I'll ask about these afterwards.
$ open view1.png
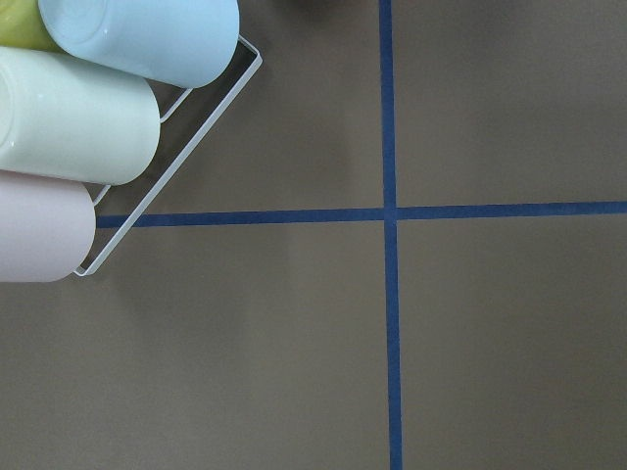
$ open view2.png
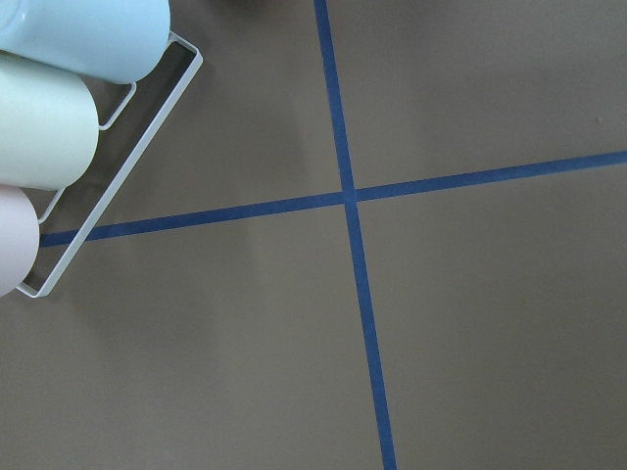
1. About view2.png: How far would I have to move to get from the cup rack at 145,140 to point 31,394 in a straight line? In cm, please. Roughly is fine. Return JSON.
{"value_cm": 21}
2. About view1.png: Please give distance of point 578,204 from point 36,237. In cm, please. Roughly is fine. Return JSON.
{"value_cm": 37}
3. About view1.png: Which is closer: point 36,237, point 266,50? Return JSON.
{"value": "point 36,237"}
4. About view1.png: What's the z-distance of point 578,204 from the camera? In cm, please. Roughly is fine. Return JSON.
{"value_cm": 35}
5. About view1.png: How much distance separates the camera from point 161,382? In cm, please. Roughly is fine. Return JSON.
{"value_cm": 37}
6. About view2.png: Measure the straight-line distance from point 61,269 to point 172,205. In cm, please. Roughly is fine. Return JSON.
{"value_cm": 10}
